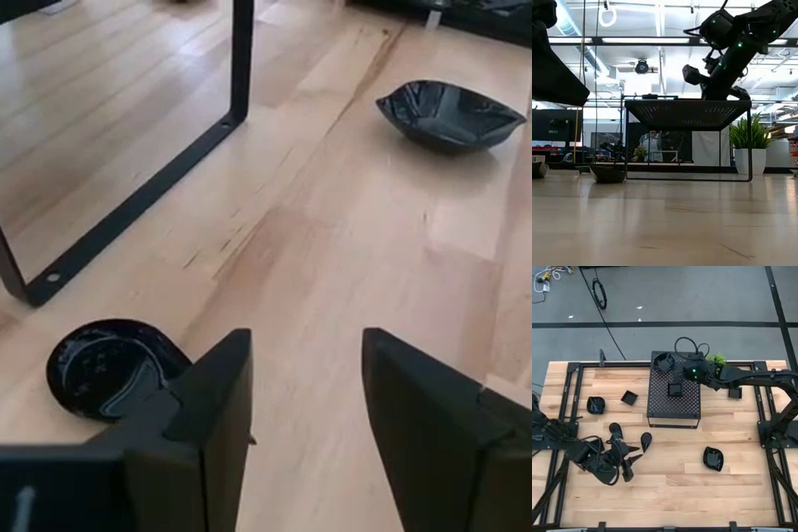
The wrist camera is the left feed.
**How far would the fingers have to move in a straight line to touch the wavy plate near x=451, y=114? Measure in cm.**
31.4 cm.

